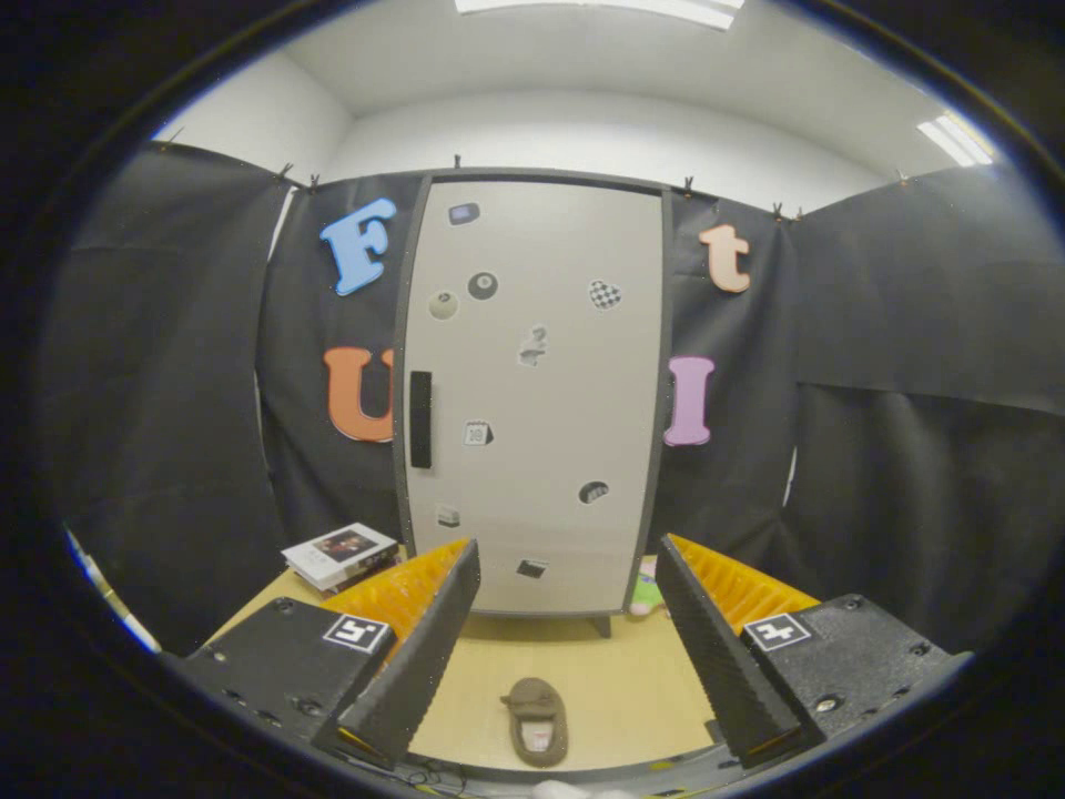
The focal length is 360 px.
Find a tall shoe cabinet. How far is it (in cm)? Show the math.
Position in the image: (534, 401)
Edges: (389, 384), (659, 410)
Apparent size = sqrt((659 - 389)^2 + (410 - 384)^2) = 271 px
Actual size: about 36.1 cm
Distance = focal length * actual size / apparent size = 360 * 36.1 / 271 = 48.0 cm
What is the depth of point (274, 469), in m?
0.90
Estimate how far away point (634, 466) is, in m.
0.48
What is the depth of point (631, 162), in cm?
99.4
